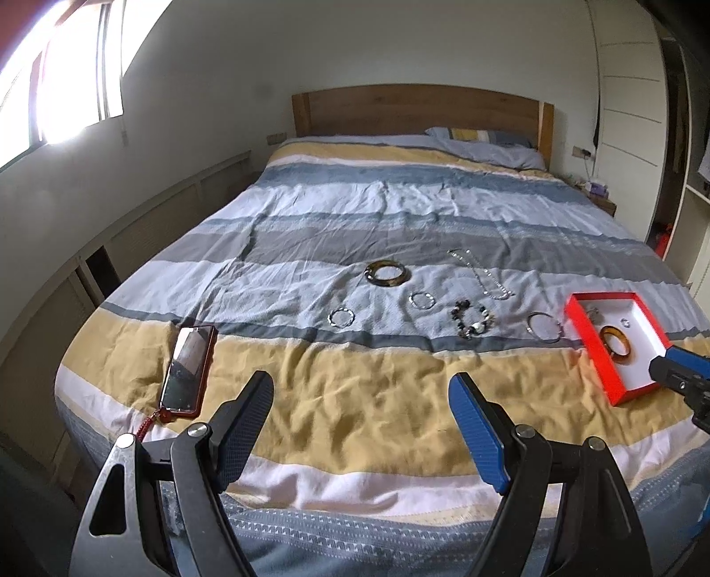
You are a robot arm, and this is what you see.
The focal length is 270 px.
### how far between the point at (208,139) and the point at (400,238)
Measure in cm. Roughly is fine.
about 163 centimeters

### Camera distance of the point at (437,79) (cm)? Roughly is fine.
about 132 centimeters

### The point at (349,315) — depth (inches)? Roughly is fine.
about 16 inches

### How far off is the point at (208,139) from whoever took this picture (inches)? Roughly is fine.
about 54 inches

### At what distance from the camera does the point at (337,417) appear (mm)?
about 284 millimeters

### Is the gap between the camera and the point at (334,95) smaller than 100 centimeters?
no

